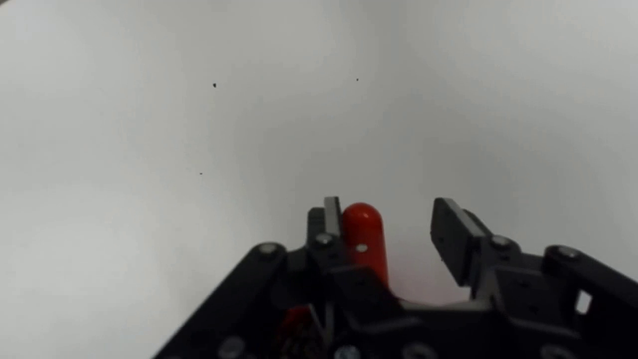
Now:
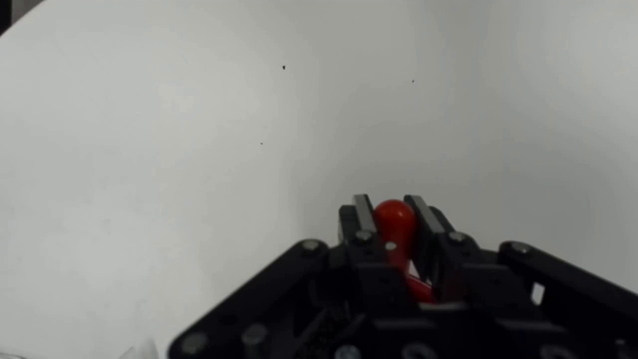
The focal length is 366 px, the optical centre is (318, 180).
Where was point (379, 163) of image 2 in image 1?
[334, 175]
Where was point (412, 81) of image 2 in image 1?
[356, 79]
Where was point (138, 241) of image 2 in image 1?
[72, 310]
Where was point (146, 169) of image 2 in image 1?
[72, 224]
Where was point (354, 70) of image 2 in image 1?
[291, 77]
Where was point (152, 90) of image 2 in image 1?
[69, 132]
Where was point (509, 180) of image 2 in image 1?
[480, 172]
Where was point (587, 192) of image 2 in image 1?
[567, 172]
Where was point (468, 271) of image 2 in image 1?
on the gripper
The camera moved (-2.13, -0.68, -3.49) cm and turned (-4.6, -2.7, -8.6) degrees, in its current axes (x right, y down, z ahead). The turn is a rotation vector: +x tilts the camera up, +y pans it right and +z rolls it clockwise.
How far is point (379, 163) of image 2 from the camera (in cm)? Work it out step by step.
Same point in image 1: (334, 175)
Lens distortion: small
With the camera's turn undone = (334, 175) rotated by (4.6, 2.7, 8.6) degrees = (354, 149)
Parallax in x = 354 - 379 = -25 px
Pixels from centre = 354 - 318 = 36 px
Depth = (focal length * move right - pixels from centre * move ahead) / parallax = (366 * (-2.13) - 36 * (-3.49)) / (-25) = (-779.58 - (-125.64)) / (-25) = -653.94 / (-25) = 26.2 cm
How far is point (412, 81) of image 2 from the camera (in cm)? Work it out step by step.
Same point in image 1: (356, 79)
Lens distortion: small
With the camera's turn undone = (356, 79) rotated by (4.6, 2.7, 8.6) degrees = (392, 54)
Parallax in y = 54 - 81 = -27 px
Pixels from centre = 54 - 180 = -126 px
Depth = (focal length * move down - pixels from centre * move ahead) / parallax = (366 * (-0.68) - (-126) * (-3.49)) / (-27) = (-248.88 - 439.74) / (-27) = -688.62 / (-27) = 25.5 cm
